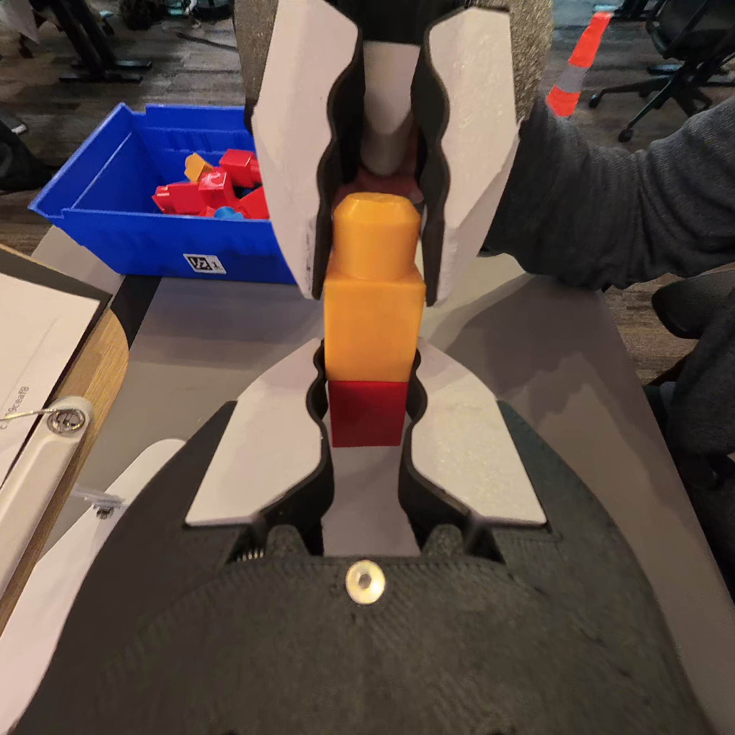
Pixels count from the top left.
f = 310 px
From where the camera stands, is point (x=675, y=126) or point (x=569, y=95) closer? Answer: I'd say point (x=569, y=95).
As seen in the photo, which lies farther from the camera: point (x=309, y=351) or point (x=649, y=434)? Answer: Point (x=649, y=434) sits farther back.
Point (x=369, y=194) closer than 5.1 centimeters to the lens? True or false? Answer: false
